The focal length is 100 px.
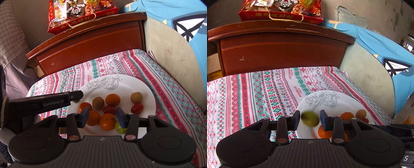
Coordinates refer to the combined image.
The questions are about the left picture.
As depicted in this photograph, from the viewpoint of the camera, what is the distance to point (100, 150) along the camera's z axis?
0.05 meters

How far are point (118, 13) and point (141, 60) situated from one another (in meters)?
0.34

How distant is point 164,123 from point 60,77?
401 mm

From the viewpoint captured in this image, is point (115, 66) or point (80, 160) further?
point (115, 66)

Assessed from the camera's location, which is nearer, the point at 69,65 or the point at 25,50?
the point at 69,65

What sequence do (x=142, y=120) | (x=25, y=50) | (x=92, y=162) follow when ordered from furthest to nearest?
(x=25, y=50)
(x=142, y=120)
(x=92, y=162)

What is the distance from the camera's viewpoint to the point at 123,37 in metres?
0.33

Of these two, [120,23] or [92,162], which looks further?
[120,23]

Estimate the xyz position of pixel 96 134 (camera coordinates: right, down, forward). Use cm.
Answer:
(-1.4, 9.6, 17.9)

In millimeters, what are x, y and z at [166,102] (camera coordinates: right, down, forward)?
(145, 36, 181)

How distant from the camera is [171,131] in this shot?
54 mm

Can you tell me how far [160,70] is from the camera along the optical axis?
24.8cm

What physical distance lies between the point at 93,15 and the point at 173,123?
55.2 centimetres

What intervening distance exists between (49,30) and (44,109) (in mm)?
546

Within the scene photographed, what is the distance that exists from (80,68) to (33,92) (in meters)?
0.27

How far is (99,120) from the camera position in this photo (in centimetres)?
18.4

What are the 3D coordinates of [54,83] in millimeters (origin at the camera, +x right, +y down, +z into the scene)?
(-202, -17, 371)

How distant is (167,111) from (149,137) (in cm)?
15.9

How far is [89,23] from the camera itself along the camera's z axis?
267mm

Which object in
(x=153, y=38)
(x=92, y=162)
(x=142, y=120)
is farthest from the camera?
(x=153, y=38)

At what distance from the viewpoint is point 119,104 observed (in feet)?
0.72

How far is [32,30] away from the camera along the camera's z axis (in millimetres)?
542

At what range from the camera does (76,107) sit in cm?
24.0
